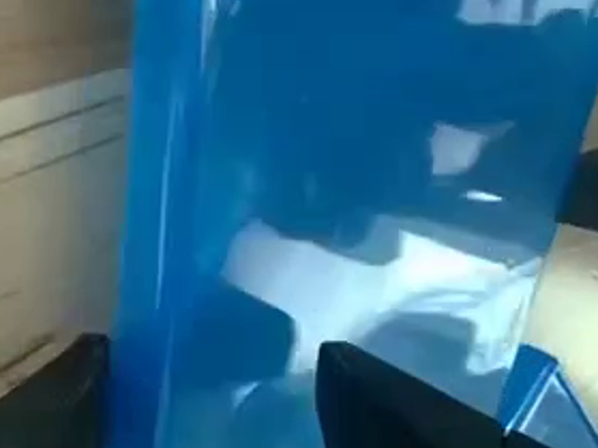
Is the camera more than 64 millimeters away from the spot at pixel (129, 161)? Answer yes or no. yes
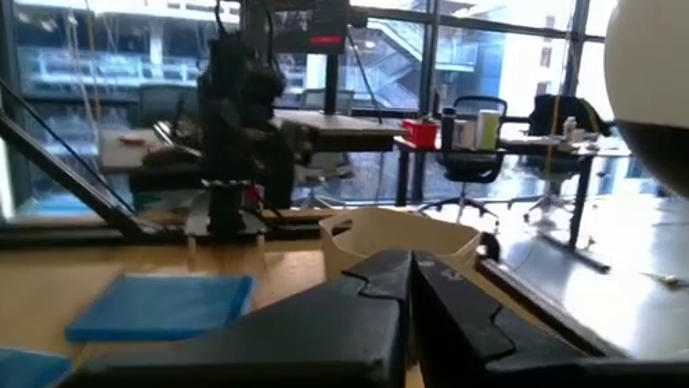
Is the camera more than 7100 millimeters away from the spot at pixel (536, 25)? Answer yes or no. no
